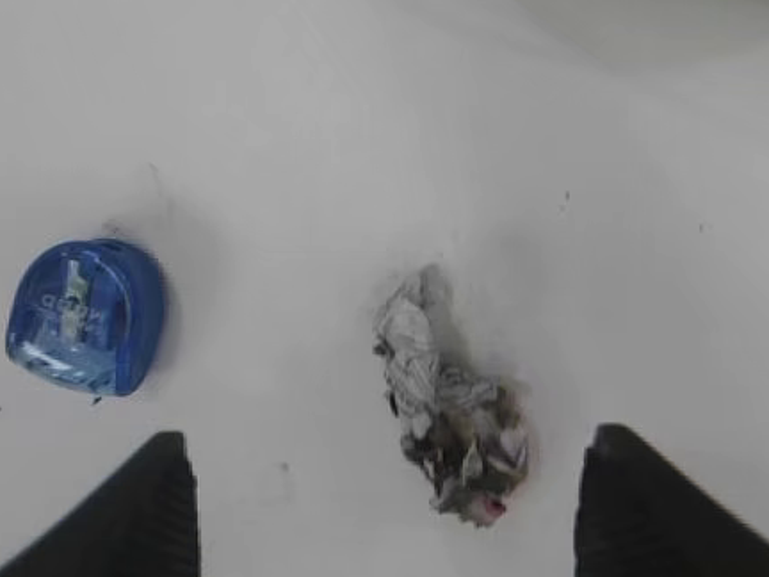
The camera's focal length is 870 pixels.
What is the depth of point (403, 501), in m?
0.24
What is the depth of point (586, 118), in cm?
22.8
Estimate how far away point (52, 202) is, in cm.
24.8
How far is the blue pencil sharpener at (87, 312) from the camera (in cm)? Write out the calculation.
Actual size ≈ 4.1 cm
Edges: (69, 388), (106, 239)
Size in pixels = √((106 - 69)² + (388 - 239)²) = 154 px
Depth = focal length × actual size / size in pixels = 870 × 4.1 / 154 = 23.2 cm
